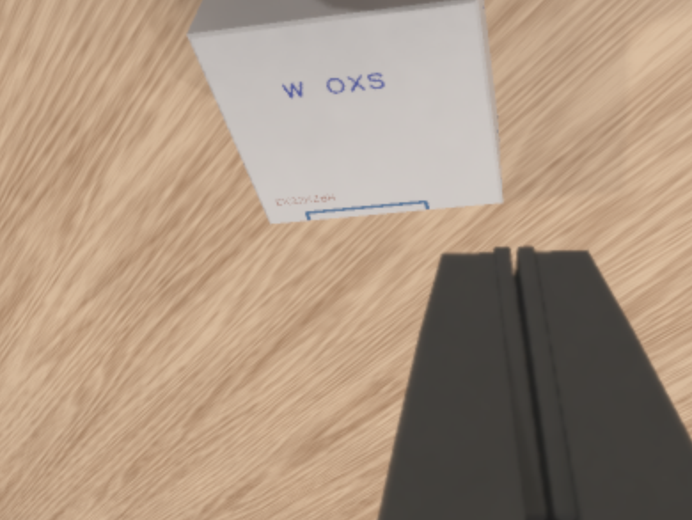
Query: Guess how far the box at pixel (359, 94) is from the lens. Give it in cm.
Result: about 17.5 cm
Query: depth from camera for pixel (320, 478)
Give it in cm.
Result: about 41.8 cm
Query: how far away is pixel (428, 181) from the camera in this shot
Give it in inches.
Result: about 7.6 in
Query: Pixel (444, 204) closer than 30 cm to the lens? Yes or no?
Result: yes
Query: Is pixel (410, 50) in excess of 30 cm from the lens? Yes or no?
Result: no
